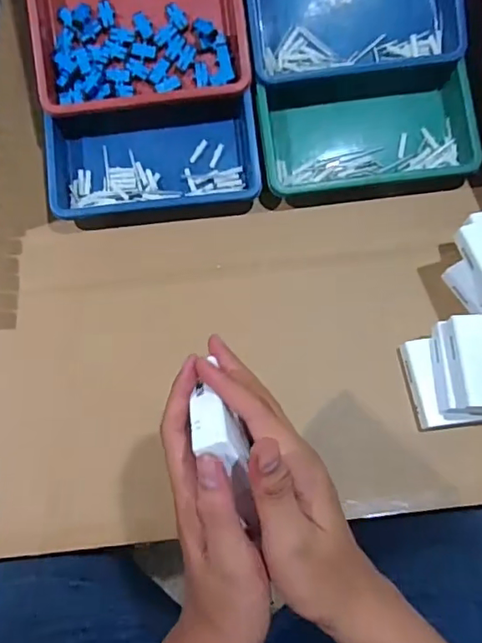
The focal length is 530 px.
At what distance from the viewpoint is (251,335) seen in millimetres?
627

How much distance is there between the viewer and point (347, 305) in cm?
61.9

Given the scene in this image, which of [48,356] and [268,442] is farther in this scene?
[48,356]

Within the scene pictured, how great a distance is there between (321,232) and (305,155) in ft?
0.308

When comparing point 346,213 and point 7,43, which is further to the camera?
point 7,43

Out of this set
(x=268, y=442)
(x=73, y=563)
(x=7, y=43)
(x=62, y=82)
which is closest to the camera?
(x=268, y=442)

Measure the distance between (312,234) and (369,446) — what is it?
0.793 feet

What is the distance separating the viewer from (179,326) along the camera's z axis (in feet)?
2.008

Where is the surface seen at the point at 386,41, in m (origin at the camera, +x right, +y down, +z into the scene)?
(0.166, -0.323, 0.609)

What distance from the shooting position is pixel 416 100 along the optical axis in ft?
2.071

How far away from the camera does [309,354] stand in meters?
0.627

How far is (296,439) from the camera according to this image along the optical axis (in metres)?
0.322

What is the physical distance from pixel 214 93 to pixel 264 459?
0.461 m

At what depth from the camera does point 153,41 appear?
1.942ft

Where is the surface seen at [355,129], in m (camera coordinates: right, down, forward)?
(0.135, -0.230, 0.633)

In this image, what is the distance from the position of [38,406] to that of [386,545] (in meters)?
0.368

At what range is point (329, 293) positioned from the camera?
0.622 metres

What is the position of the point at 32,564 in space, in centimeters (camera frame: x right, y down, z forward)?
(-20.5, 23.6, 51.6)

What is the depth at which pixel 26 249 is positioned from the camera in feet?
1.964

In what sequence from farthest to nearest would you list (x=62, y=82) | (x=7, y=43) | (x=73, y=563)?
(x=7, y=43)
(x=62, y=82)
(x=73, y=563)

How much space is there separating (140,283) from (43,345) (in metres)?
0.126

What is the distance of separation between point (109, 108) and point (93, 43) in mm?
74

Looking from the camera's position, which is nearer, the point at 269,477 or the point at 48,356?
the point at 269,477
